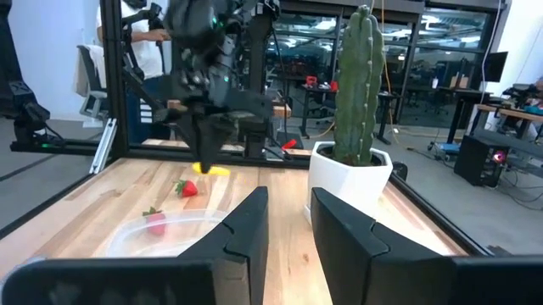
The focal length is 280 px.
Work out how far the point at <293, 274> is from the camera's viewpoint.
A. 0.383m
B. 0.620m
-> A. 0.383m
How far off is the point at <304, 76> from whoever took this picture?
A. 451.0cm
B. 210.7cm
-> A. 451.0cm
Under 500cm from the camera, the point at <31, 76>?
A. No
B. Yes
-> B. Yes
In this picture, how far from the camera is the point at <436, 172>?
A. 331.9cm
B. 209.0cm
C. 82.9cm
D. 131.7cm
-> A. 331.9cm
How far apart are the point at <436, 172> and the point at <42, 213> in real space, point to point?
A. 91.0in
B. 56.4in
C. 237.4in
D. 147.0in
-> D. 147.0in
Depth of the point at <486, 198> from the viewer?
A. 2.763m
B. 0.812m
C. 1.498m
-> A. 2.763m
